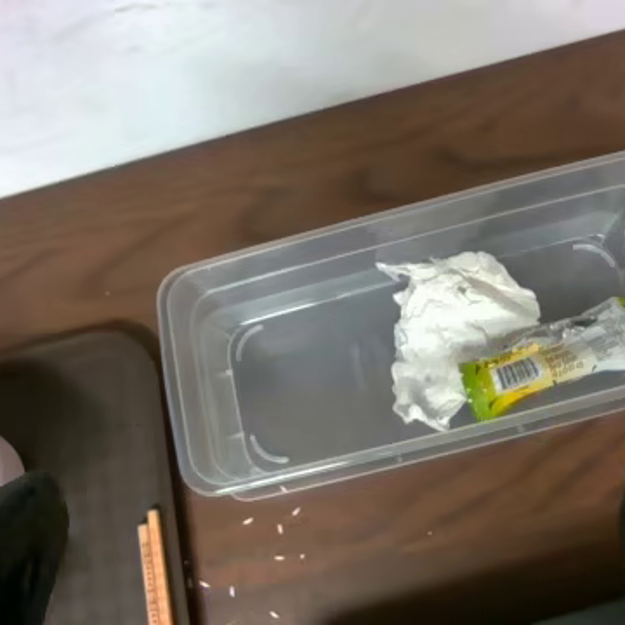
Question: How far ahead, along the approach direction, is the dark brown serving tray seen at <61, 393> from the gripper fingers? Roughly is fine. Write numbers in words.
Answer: Twenty-nine centimetres

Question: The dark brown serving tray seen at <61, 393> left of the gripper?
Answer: Yes

